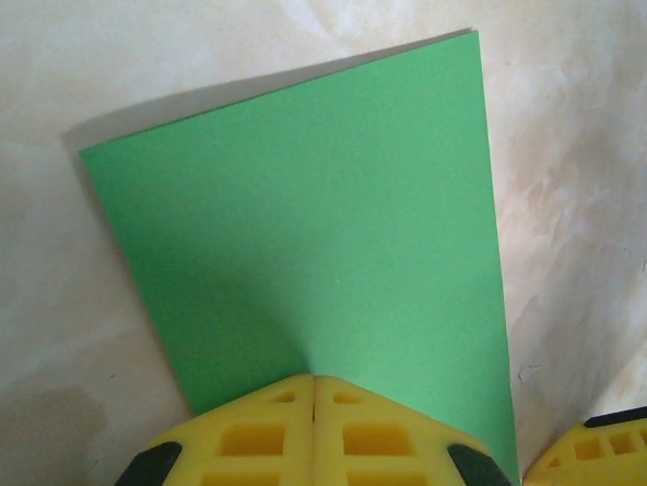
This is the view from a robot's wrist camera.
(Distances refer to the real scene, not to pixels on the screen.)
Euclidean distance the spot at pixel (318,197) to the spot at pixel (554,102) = 99 millimeters
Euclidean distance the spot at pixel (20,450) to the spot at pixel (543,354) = 168 millimeters
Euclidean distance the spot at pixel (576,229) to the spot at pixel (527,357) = 52 millimeters
